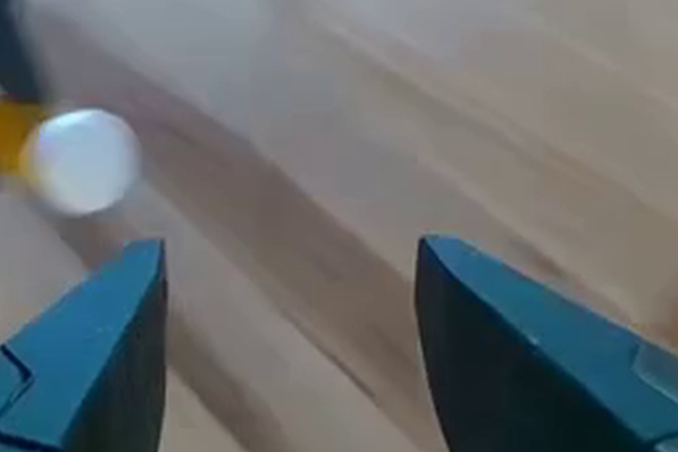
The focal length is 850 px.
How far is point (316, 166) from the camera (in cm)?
35.7
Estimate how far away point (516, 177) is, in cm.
34.1
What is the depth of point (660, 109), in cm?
35.0
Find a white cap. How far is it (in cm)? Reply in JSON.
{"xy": [82, 145], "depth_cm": 22.4}
